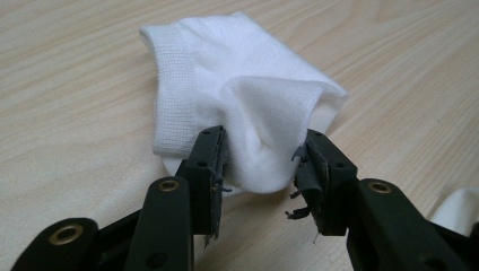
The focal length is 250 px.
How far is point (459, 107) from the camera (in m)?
0.16
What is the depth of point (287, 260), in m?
0.10
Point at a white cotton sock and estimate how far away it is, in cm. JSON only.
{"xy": [238, 84], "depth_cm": 9.6}
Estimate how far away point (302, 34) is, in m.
0.17
